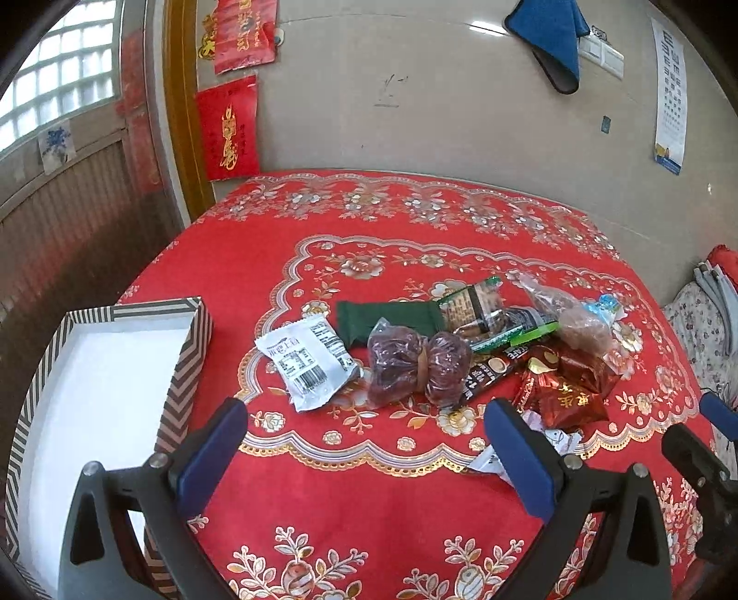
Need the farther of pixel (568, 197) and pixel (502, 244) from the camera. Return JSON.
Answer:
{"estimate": "pixel (568, 197)"}
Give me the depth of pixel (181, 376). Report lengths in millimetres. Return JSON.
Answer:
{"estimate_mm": 171}
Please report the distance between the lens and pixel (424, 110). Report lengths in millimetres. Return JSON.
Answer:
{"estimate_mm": 481}
